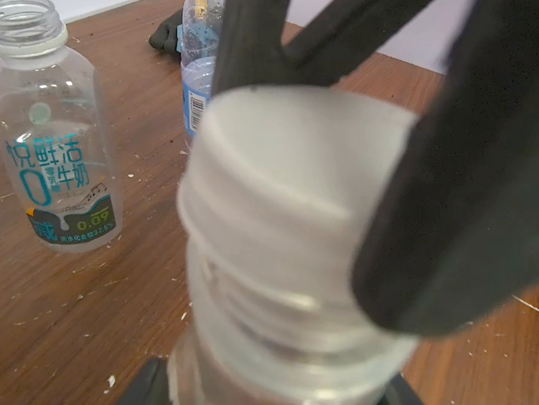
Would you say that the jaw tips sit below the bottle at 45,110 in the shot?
yes
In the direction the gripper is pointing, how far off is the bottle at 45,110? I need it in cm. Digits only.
14.3
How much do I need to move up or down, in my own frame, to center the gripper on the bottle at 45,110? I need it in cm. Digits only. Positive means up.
1.2
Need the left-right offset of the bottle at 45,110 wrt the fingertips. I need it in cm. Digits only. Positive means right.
-12.4
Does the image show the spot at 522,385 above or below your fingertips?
below
